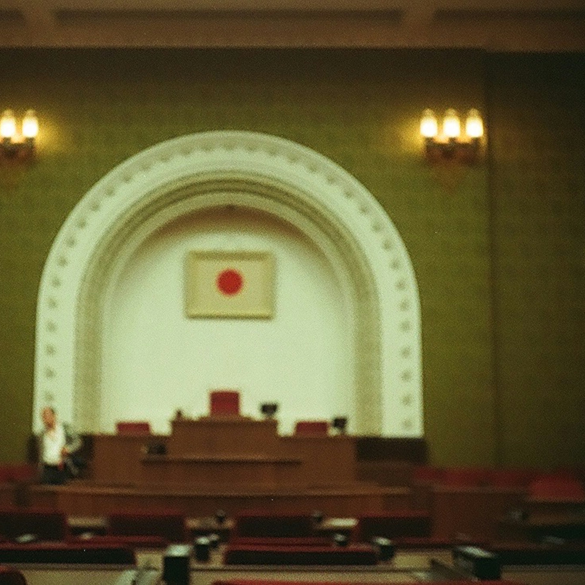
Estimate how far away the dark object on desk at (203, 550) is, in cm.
466.4
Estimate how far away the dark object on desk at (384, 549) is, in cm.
462.5
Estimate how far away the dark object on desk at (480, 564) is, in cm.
329.5
